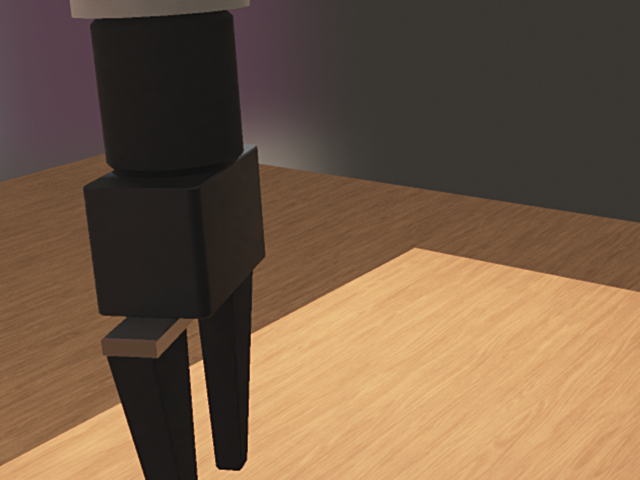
Which object lies further away from the lens, the spot at column 239, row 134 or the spot at column 113, row 323?

The spot at column 113, row 323.

Which one is less deep in the scene, the spot at column 57, row 443 or the spot at column 637, row 279?

The spot at column 57, row 443.

What is the depth value of the spot at column 254, row 409?

115.3 centimetres.

Which is nearer in depth, the spot at column 257, row 288 or the spot at column 296, row 438?

The spot at column 296, row 438.

Compute the norm of the vector from the spot at column 254, row 409 to the spot at column 296, row 438.

8.7 centimetres.

So how far is the spot at column 113, row 323 from the spot at column 57, row 443?

260.5 centimetres.

